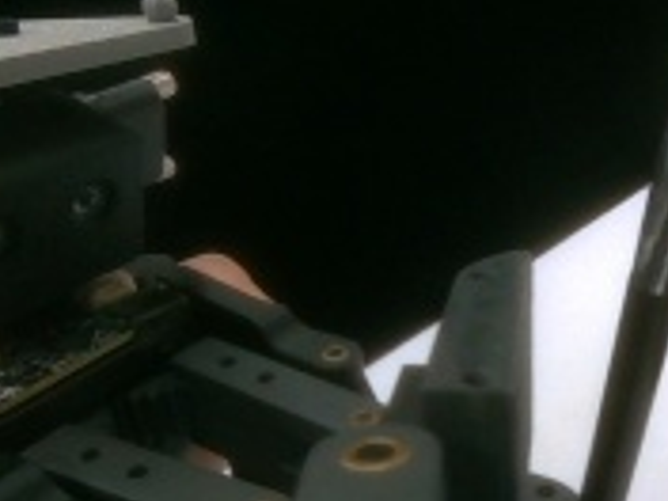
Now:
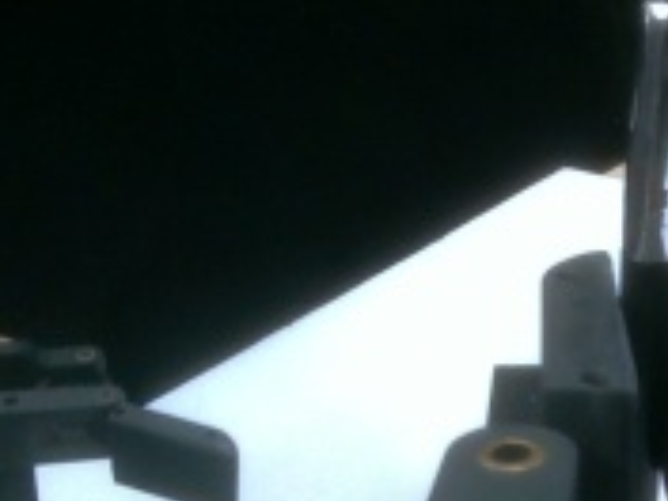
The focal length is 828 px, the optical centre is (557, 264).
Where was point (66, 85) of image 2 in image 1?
[251, 84]
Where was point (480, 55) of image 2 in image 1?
[638, 21]
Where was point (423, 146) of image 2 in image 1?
[586, 119]
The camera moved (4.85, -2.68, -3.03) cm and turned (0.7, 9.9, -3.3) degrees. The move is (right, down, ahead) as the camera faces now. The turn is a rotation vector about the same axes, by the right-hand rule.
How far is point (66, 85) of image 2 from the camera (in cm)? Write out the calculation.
In image 1: (251, 84)
Lens distortion: small
With the camera's turn undone = (251, 84) rotated by (-0.7, -9.9, 3.3) degrees = (89, 57)
Shift in y = 57 - 85 = -28 px
Pixels from centre = 57 - 264 = -207 px
Depth = (focal length · move down - pixels from centre · move ahead) / shift = (828 · (-2.68) - (-207) · (-3.03)) / (-28) = (-2219.04 - 627.21) / (-28) = -2846.25 / (-28) = 101.7 cm
